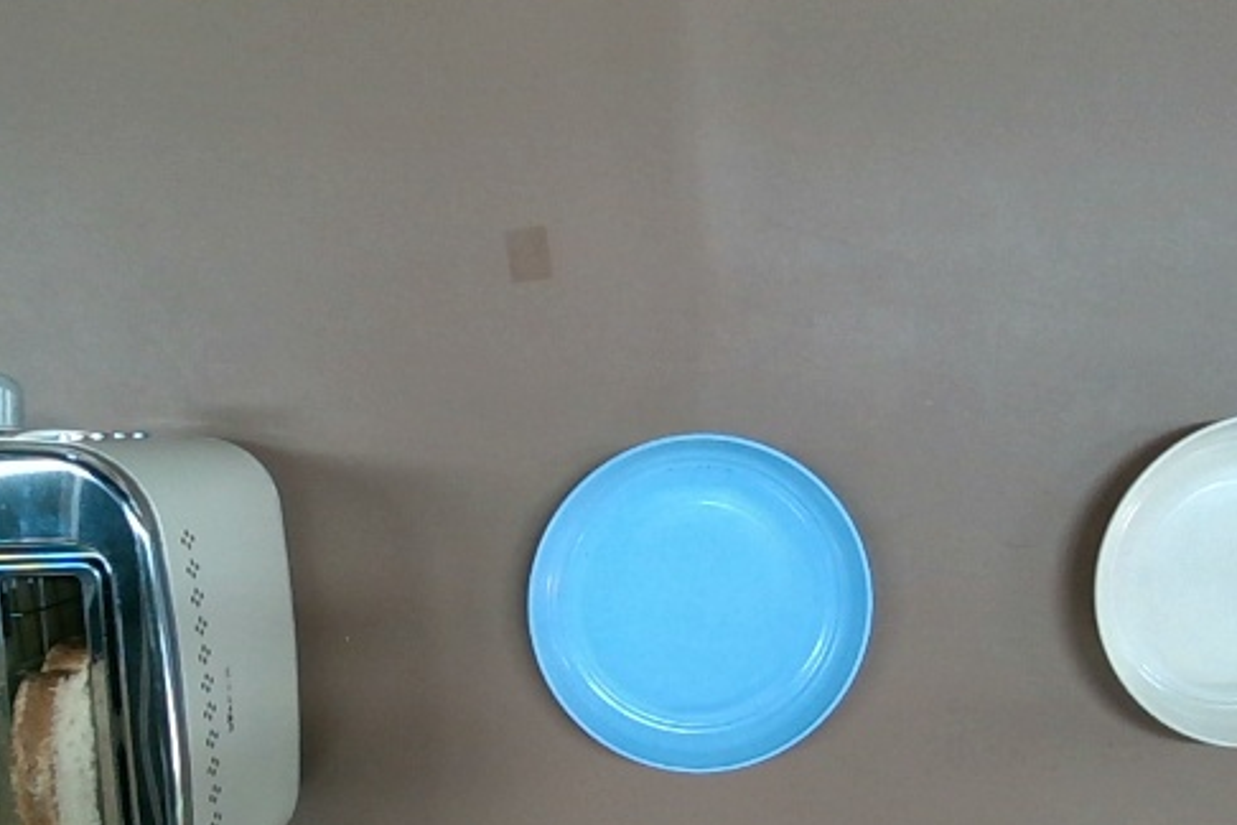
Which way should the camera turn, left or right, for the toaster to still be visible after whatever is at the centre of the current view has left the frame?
left
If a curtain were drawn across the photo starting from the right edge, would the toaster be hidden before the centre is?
no
